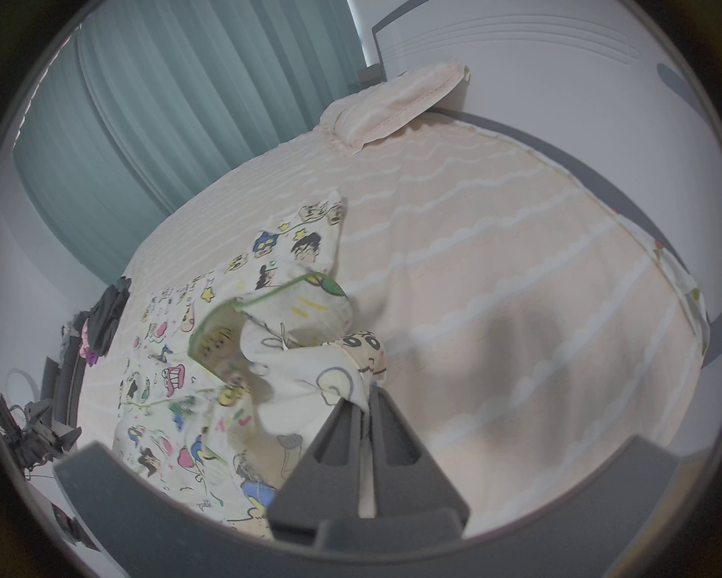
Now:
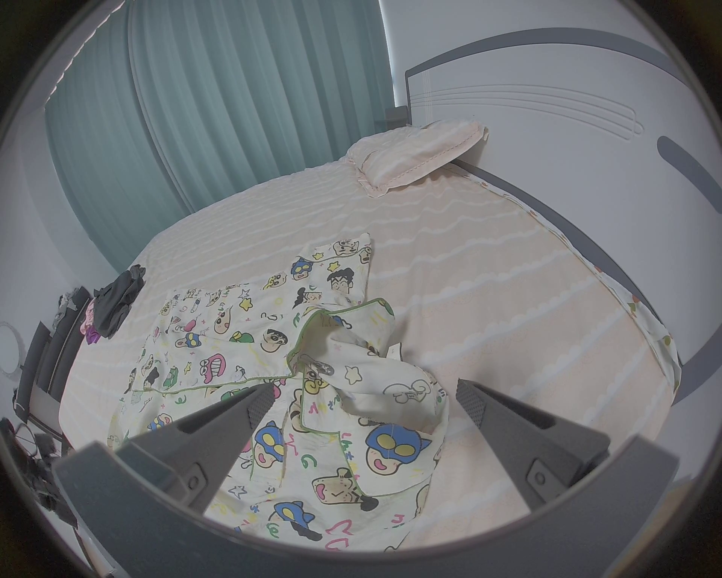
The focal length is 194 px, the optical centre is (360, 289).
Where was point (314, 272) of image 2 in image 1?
[278, 245]
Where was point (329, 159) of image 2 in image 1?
[303, 131]
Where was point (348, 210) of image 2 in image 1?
[319, 174]
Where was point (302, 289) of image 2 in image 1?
[264, 267]
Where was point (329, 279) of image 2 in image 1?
[294, 250]
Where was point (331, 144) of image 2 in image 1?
[304, 116]
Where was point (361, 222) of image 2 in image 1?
[332, 182]
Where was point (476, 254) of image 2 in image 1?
[472, 198]
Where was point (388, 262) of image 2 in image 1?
[363, 219]
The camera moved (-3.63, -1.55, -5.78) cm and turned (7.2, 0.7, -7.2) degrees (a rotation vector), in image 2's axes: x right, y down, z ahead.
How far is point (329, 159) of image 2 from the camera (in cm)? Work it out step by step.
Match in image 1: (303, 131)
Lens distortion: too large to triangulate
Depth by eye ≈ 126.0 cm
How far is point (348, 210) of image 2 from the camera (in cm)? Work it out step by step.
Match in image 1: (319, 174)
Lens distortion: too large to triangulate
Depth by eye ≈ 48.2 cm
